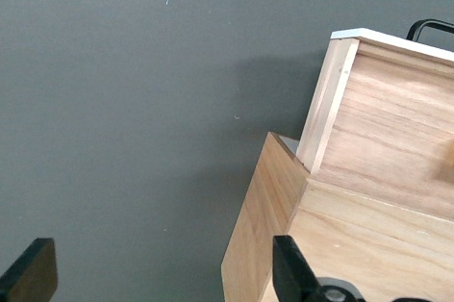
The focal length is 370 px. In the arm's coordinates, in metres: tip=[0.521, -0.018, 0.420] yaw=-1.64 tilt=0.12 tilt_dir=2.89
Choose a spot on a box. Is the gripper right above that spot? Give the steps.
Box: pixel (341, 270)
Spot straight below the gripper: (188, 105)
Offset right in the image ~ 0.172 m
Offset up in the image ~ -0.157 m
Image right, in the arm's axes = (cos(yaw), sin(yaw)) = (cos(-1.64), sin(-1.64)) = (-0.069, -0.998)
Image up, in the arm's axes = (-sin(yaw), cos(yaw)) = (0.998, -0.069)
Move = offset right * image right + offset up * image up = 0.172 * (-0.069, -0.998) + (-0.157) * (0.998, -0.069) = (-0.169, -0.161) m
Target = tip + move = (0.521, -0.018) + (-0.169, -0.161) = (0.352, -0.179) m
Length of the move = sqrt((-0.169)**2 + (-0.161)**2) = 0.233 m
Lined up (within 0.02 m)? 0.233 >= 0.02, so no
